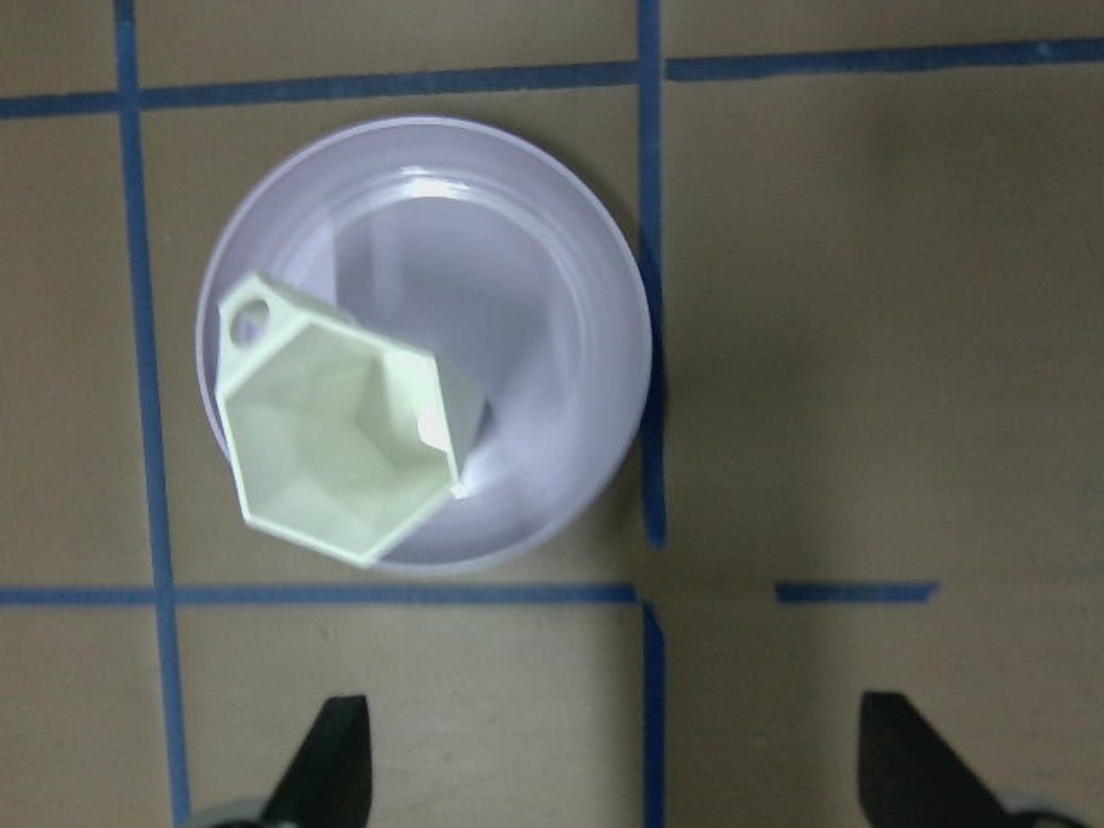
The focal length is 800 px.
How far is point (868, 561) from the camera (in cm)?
36.7
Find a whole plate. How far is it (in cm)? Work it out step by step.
Position in the image: (439, 228)
Edge pixels: (245, 198), (613, 472)
Apparent size = √((613 − 245)² + (472 − 198)²) = 459 px
Real size ≈ 19.8 cm
Distance from the camera = focal length × real size ÷ apparent size = 800 × 19.8 ÷ 459 = 34.5 cm
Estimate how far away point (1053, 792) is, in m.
0.373
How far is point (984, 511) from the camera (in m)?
0.361
